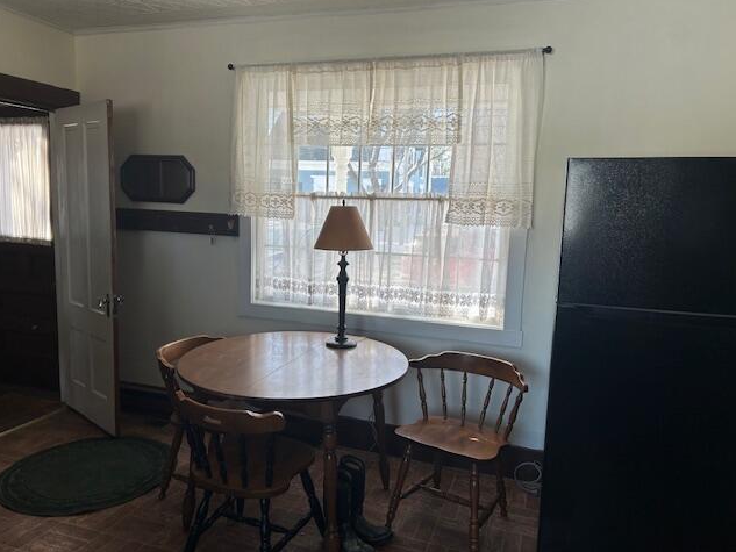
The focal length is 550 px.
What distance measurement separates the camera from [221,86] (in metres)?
3.30

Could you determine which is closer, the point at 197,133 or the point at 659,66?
the point at 659,66

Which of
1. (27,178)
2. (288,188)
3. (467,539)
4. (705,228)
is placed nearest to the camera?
(705,228)

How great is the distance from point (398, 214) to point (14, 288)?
9.90ft

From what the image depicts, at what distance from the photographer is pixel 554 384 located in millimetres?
1941

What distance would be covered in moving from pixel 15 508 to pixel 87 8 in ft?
8.76

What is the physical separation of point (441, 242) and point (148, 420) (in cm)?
224

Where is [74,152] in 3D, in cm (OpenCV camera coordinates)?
(-179, -75, 336)

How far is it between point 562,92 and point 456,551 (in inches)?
86.2

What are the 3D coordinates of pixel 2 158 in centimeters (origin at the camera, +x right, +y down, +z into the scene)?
(-270, -87, 407)

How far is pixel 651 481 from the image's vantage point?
6.17ft

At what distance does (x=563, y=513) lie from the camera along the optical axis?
1993 millimetres

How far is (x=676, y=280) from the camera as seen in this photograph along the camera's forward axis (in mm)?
1764

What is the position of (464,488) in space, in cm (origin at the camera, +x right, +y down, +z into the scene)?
(51, 112, 289)

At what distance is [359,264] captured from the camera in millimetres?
3154

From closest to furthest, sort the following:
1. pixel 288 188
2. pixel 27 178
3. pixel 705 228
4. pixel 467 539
pixel 705 228 < pixel 467 539 < pixel 288 188 < pixel 27 178

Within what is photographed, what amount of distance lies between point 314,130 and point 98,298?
64.6 inches

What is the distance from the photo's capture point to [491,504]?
2427 mm

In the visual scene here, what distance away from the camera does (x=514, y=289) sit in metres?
2.88

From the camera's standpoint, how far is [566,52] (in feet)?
8.76

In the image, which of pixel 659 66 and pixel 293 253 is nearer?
pixel 659 66

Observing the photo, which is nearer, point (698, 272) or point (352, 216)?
point (698, 272)

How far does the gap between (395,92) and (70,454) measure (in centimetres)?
271
